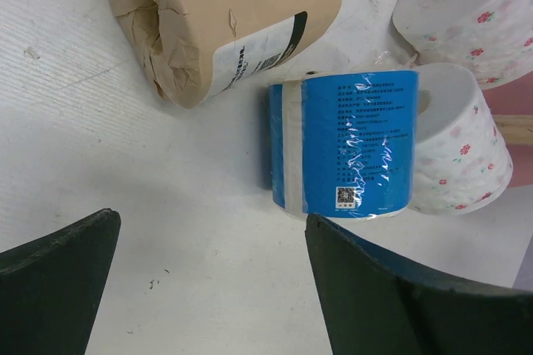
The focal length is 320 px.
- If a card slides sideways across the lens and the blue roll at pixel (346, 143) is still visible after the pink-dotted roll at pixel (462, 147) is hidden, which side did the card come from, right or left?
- Right.
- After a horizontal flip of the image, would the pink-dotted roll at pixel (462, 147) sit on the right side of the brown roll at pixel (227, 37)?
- No.
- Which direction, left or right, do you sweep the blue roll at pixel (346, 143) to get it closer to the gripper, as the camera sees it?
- Left.
